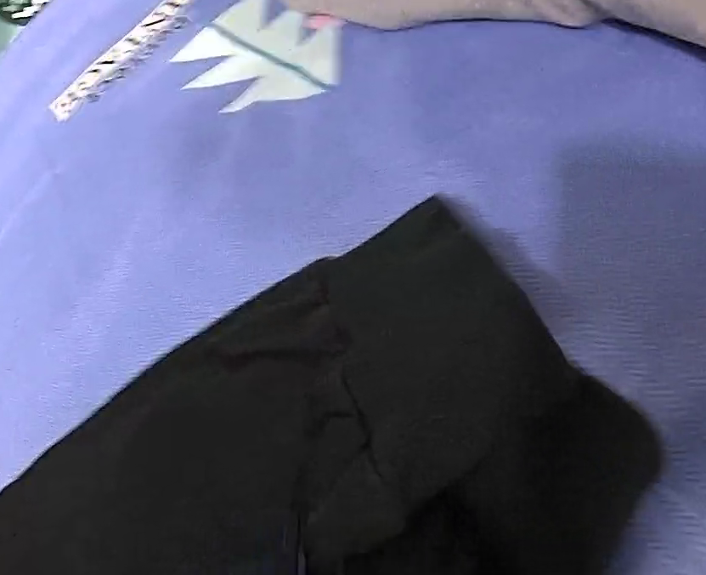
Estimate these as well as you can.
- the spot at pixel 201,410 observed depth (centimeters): 16.9
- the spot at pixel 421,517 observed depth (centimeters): 11.9
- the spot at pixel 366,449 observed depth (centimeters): 13.5
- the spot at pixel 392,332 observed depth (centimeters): 15.2
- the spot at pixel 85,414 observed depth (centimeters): 21.1
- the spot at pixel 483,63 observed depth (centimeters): 20.4
